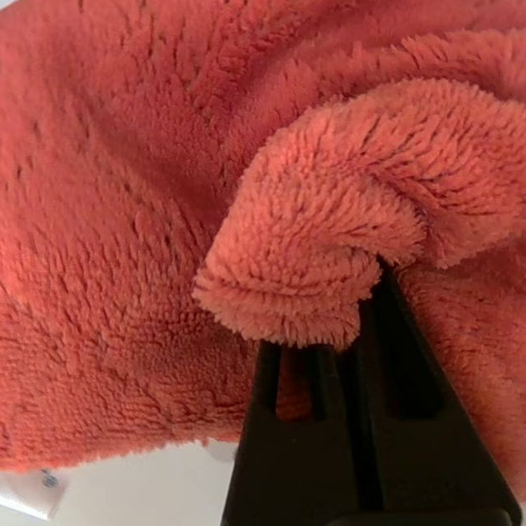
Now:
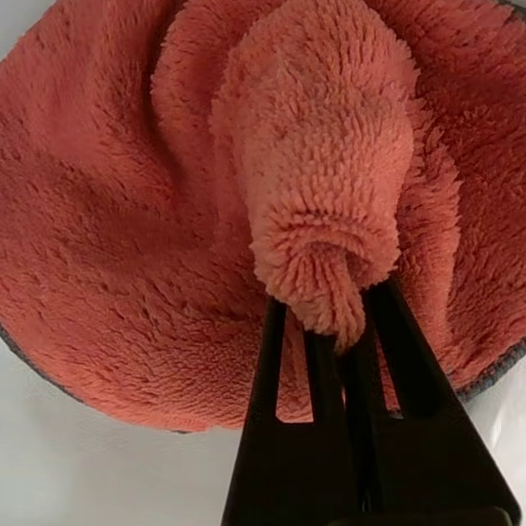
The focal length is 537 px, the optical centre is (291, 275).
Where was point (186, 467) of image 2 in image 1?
out of view
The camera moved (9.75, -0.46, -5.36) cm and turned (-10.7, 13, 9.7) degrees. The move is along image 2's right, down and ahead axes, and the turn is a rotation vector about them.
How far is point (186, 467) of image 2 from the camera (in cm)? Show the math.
Same point in image 1: out of view, so can't triangulate
Depth ≈ 20.8 cm
